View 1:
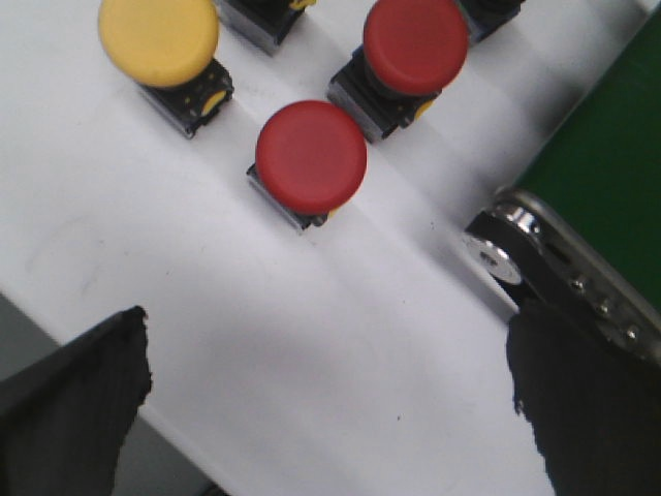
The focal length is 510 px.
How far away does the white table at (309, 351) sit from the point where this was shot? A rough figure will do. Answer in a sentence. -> The picture puts the white table at (309, 351) at a depth of 24cm.
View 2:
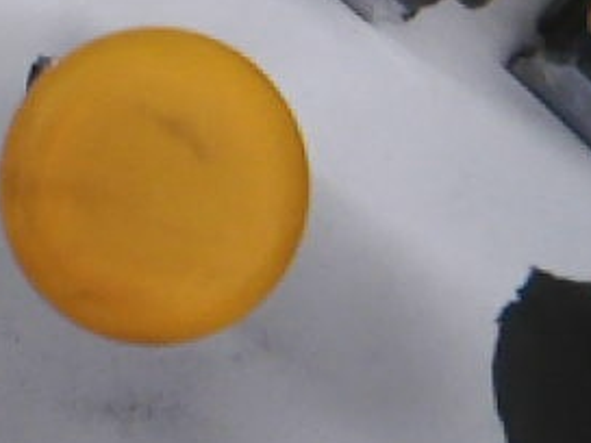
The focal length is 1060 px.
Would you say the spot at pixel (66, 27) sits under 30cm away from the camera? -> Yes.
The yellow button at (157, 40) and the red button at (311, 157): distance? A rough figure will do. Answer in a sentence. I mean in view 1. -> The actual distance between the yellow button at (157, 40) and the red button at (311, 157) is close to 6cm.
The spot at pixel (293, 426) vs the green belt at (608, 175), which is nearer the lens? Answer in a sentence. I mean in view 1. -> For the spot at pixel (293, 426) versus the green belt at (608, 175), closer to the camera is the green belt at (608, 175).
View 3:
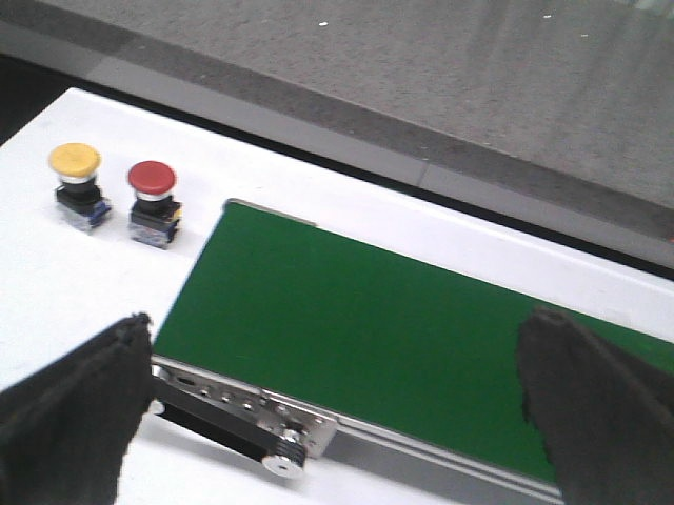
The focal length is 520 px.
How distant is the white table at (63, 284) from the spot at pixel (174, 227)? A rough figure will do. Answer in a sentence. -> The vector from the spot at pixel (174, 227) to the white table at (63, 284) has a length of 10cm.
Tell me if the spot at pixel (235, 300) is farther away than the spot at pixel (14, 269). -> No.
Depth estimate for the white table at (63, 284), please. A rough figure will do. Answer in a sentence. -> The white table at (63, 284) lies at roughly 43cm from the camera.
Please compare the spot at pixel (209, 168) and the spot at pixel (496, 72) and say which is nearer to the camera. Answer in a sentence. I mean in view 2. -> Checking the spot at pixel (209, 168) against the spot at pixel (496, 72), the one with less depth is the spot at pixel (209, 168).
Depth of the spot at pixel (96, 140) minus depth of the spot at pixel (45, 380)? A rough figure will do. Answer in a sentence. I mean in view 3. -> The extra depth of the spot at pixel (96, 140) over the spot at pixel (45, 380) is 48cm.
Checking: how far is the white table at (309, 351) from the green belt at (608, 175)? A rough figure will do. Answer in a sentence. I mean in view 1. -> Between the white table at (309, 351) and the green belt at (608, 175), the distance is 15cm.
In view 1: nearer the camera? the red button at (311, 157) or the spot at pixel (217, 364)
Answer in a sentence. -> In the comparison between the red button at (311, 157) and the spot at pixel (217, 364), the closer to the camera is the red button at (311, 157).
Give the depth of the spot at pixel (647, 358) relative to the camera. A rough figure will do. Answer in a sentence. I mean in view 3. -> The distance between the lens and the spot at pixel (647, 358) is 41cm.
